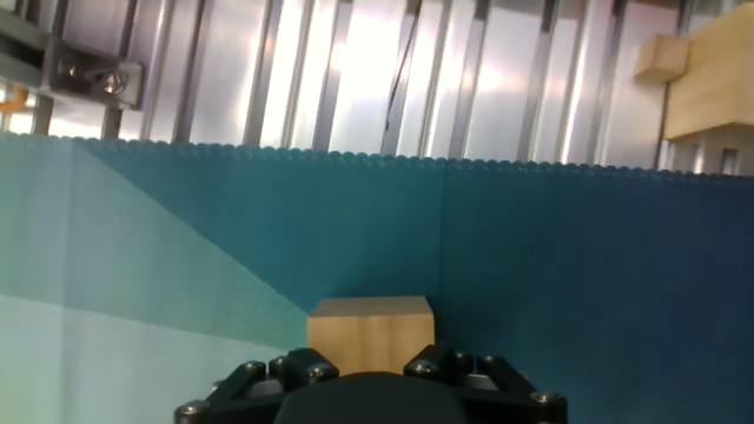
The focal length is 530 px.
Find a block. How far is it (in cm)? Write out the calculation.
Position in the image: (663, 52)
Endpoints: (658, 81), (665, 36)
Span in the image = √((665 - 658)² + (81 - 36)²) = 46 px
Physical span ≈ 2.5 cm
Depth = focal length · physical span / span in the image = 530 · 2.5 / 46 = 28.8 cm
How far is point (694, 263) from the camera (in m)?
0.31
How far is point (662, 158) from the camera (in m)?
0.32
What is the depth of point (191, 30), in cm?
30.9
